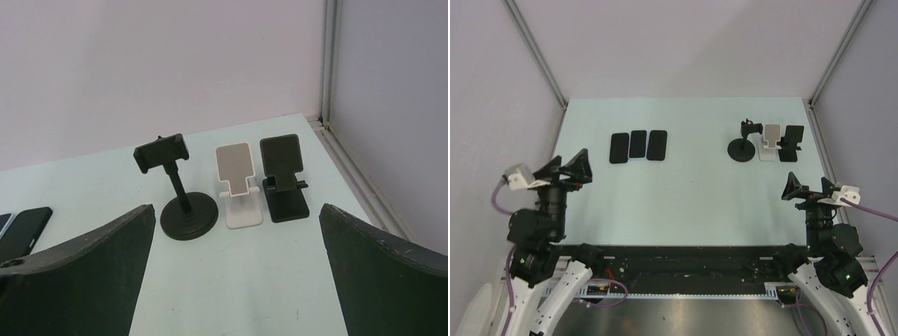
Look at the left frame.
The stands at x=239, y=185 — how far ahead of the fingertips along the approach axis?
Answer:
About 8.7 inches.
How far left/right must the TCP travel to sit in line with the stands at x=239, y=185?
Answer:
Looks like 0.1 inches to the right.
